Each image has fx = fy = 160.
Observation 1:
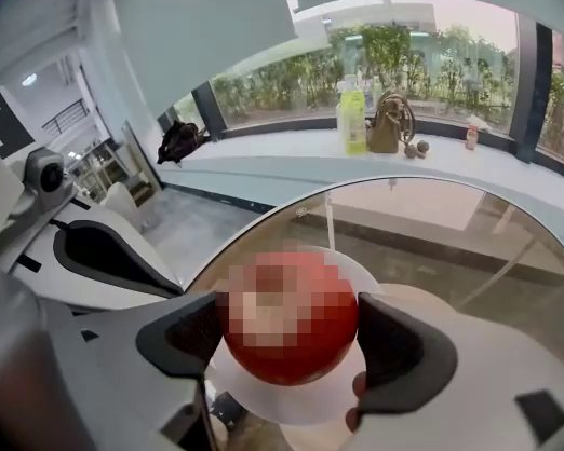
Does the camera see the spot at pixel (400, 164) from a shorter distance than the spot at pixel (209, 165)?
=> Yes
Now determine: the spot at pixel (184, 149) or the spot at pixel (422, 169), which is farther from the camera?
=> The spot at pixel (184, 149)
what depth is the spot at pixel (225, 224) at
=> Roughly 1105 mm
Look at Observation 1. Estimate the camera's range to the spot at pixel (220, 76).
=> Roughly 843 mm
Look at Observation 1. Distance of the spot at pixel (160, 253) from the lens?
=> Roughly 1080 mm
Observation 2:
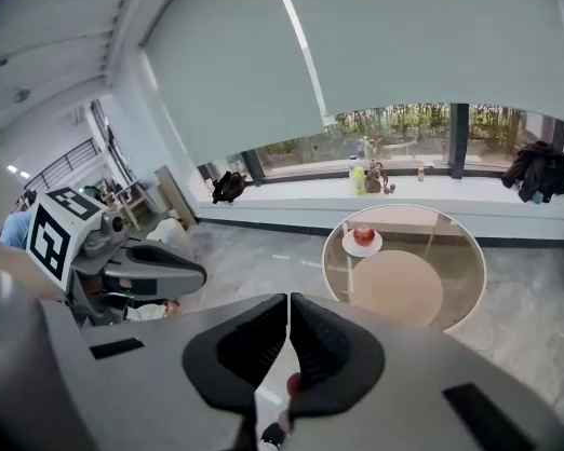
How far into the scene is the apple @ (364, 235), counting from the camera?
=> Roughly 586 mm
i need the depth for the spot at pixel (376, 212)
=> Roughly 761 mm
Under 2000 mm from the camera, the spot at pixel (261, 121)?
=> Yes
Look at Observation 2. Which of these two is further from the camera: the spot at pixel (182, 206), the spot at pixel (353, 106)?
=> The spot at pixel (182, 206)
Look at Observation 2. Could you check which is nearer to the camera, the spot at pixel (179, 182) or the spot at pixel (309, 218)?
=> The spot at pixel (309, 218)
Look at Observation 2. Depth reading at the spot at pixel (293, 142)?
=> Roughly 1417 mm
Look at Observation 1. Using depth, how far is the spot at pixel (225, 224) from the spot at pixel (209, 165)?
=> Roughly 413 mm
